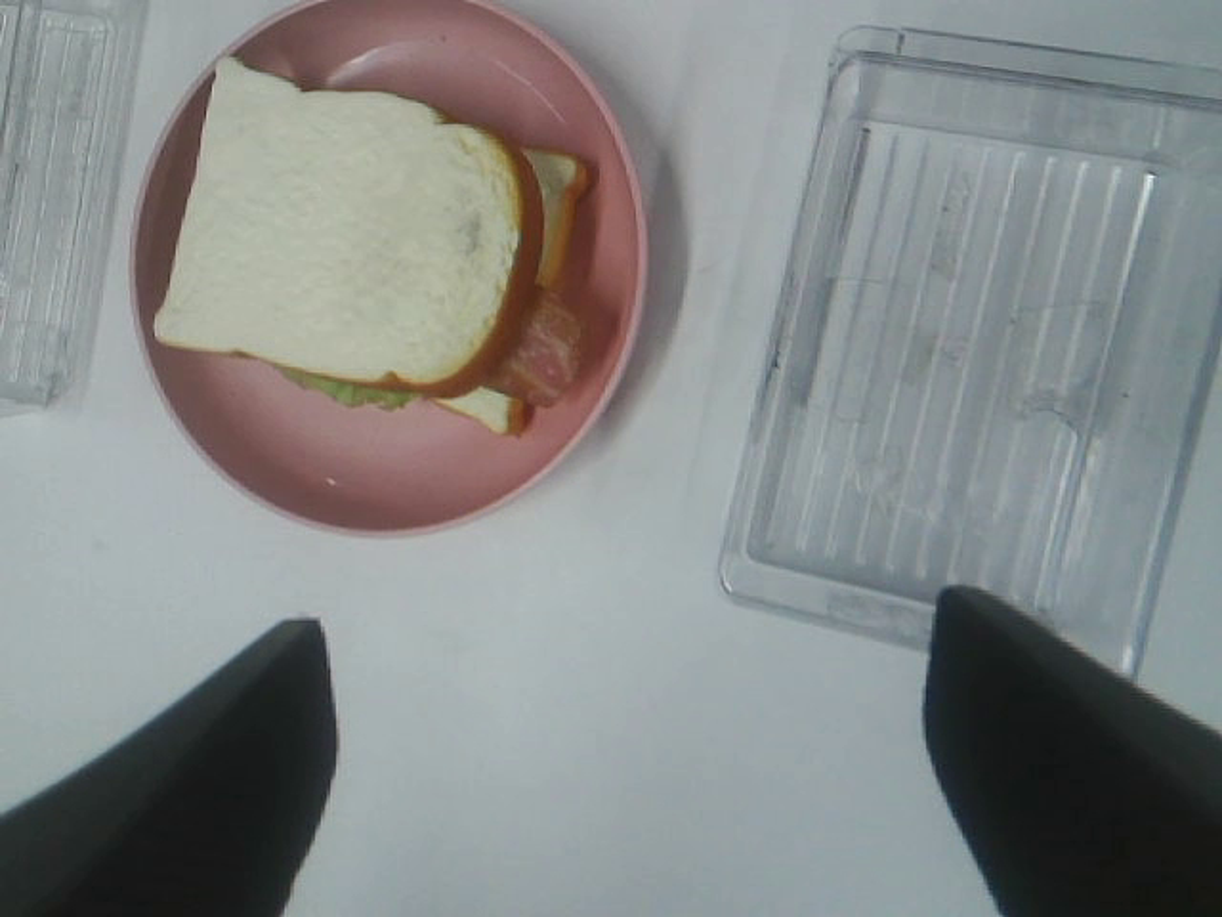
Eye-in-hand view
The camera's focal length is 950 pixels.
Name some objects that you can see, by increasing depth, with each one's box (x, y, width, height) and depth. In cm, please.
- sandwich: [155, 57, 433, 377], 32.6 cm
- clear plastic tray: [722, 29, 500, 643], 34.6 cm
- pink plate: [132, 0, 513, 531], 38.5 cm
- clear plastic tray: [0, 0, 145, 413], 41.1 cm

